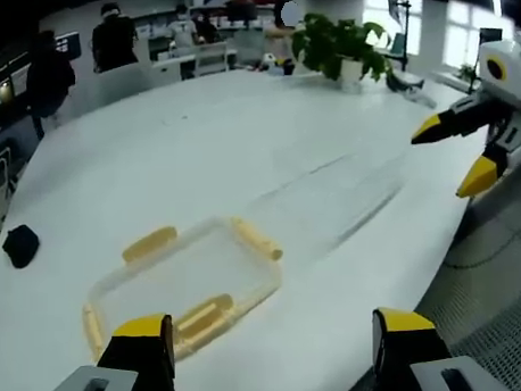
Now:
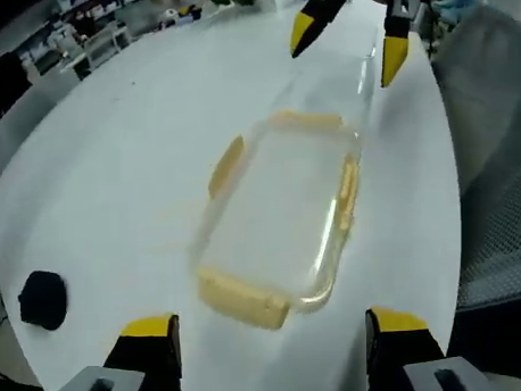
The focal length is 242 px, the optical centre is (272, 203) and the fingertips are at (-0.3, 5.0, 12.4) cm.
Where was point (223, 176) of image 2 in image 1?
[144, 251]
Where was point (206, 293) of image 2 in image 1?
[84, 317]
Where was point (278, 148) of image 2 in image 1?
[206, 251]
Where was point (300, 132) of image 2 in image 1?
[236, 246]
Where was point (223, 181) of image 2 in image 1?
[143, 254]
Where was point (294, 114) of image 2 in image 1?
[242, 225]
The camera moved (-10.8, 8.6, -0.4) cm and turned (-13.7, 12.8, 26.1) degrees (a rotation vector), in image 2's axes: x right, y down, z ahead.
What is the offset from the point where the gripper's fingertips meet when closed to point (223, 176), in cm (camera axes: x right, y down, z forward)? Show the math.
Match in image 1: (144, 251)
Lens distortion: too large to triangulate
Estimated depth ≈ 19.8 cm
Right of the camera = (x - centre x) · depth / focal length = (223 - 272) · 19.8 / 242 = -4.0 cm
Down from the camera = (y - centre y) · depth / focal length = (176 - 203) · 19.8 / 242 = -2.2 cm
From the fingertips = (right, down, depth) - fingertips = (-4.0, -2.2, 19.8) - (-0.3, 5.0, 12.4) = (-3.7, -7.2, 7.4) cm
Would the fingertips close on that exact spot? no
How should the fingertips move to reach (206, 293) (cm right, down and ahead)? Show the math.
Match in image 1: (84, 317)
Lens distortion: too large to triangulate
Estimated depth ≈ 15.4 cm
Right of the camera ≈ -4.6 cm
Down from the camera ≈ 6.2 cm
From the fingertips = (right, down, depth) - fingertips = (-4.6, 6.2, 15.4) - (-0.3, 5.0, 12.4) = (-4.3, 1.2, 3.0) cm
Would the fingertips close on that exact spot? no
